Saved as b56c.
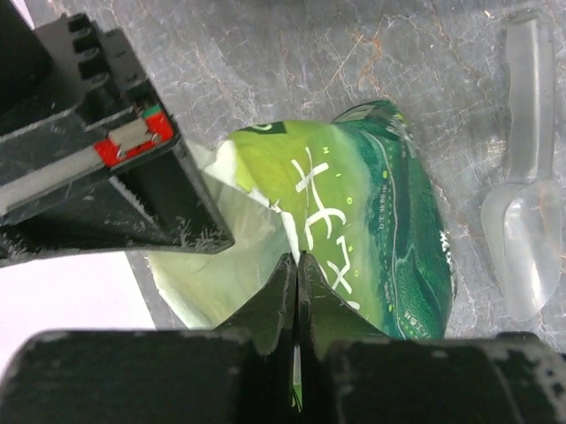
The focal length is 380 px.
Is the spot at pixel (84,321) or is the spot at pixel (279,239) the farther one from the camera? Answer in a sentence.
The farther one is the spot at pixel (84,321).
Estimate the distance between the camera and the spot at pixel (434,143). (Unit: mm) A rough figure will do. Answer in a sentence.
That's 325 mm.
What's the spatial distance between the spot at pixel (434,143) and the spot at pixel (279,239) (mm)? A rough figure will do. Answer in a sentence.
That's roughly 216 mm.
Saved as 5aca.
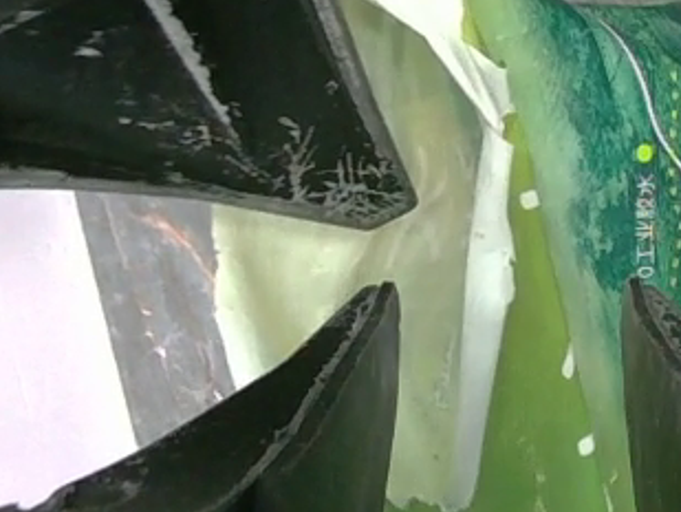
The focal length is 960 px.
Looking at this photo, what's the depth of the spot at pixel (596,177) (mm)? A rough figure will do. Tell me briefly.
About 193 mm from the camera.
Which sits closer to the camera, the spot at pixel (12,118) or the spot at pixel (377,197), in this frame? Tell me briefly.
Should be the spot at pixel (12,118).
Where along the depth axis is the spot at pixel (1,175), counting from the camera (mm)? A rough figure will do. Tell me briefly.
About 152 mm.
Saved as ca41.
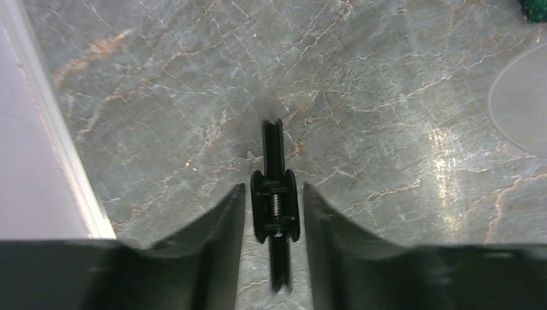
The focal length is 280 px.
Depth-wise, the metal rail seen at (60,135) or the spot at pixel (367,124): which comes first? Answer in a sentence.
The spot at pixel (367,124) is closer.
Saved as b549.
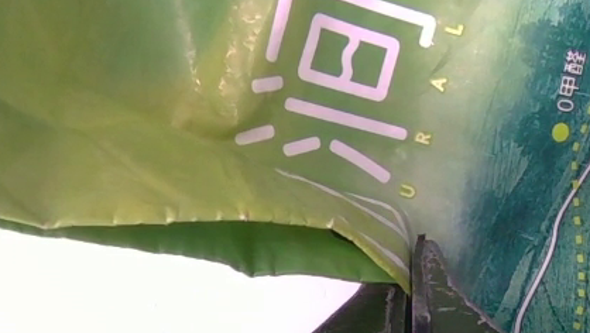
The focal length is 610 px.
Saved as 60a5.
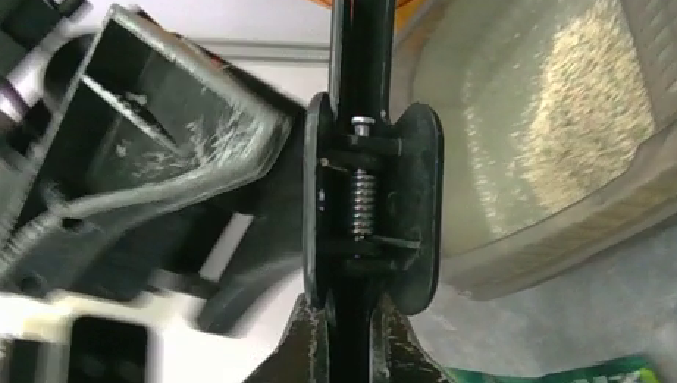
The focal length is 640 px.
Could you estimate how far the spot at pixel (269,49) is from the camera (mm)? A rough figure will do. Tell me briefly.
Depth: 1051 mm.
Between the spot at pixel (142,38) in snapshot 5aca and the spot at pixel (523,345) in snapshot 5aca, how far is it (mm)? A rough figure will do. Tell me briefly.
Looks like 86 mm.
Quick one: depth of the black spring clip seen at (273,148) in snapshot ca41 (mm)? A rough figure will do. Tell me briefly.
Maybe 162 mm.
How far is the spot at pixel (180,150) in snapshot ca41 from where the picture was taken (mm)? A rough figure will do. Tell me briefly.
Roughly 196 mm from the viewpoint.
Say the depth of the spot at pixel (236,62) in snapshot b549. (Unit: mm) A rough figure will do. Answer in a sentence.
It's roughly 153 mm from the lens.
